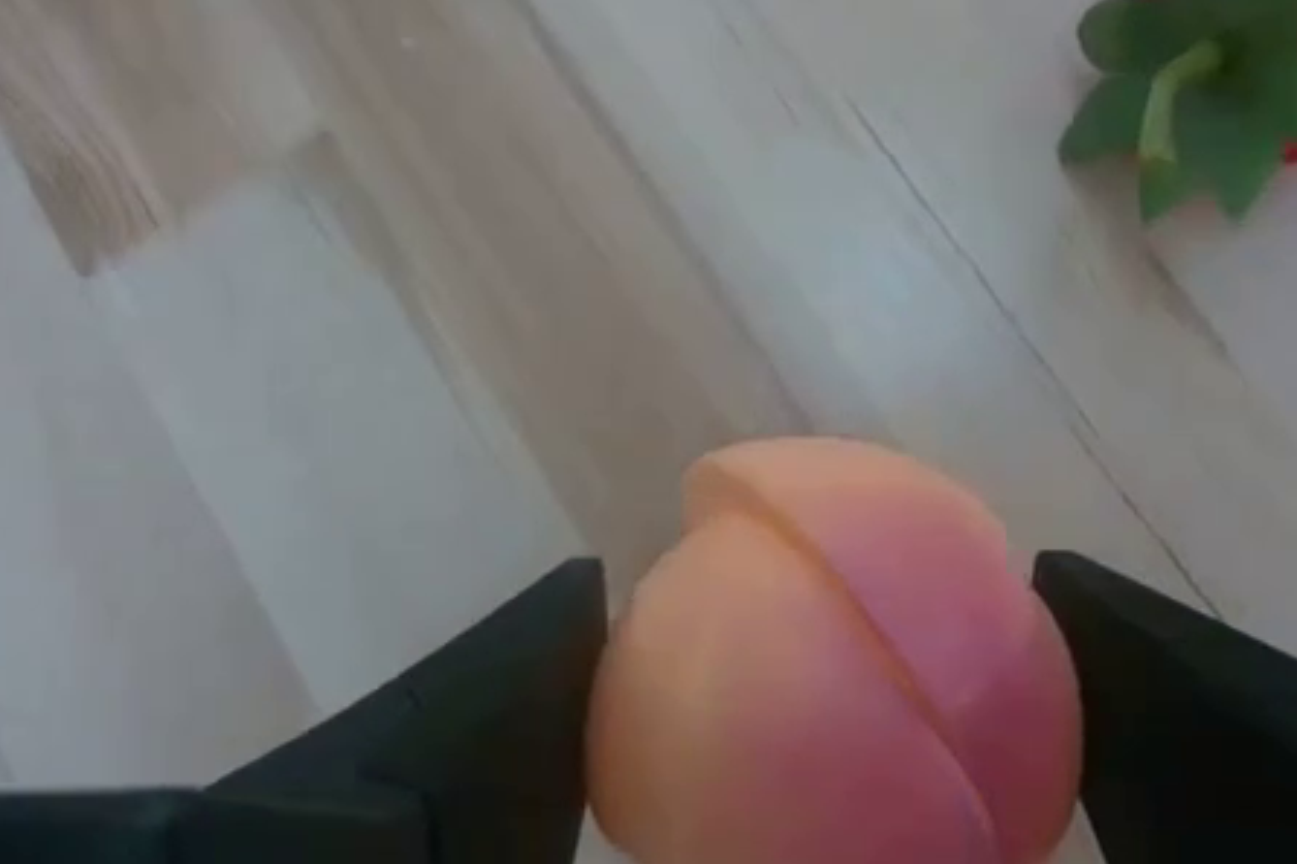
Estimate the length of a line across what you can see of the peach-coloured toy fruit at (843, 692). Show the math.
Real size ≈ 4.4 cm
Edges: (597, 692), (1074, 692)
Apparent size = 1074 - 597 = 477 px
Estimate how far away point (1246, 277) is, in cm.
13.0
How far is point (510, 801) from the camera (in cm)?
7.4
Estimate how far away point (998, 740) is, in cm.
7.9
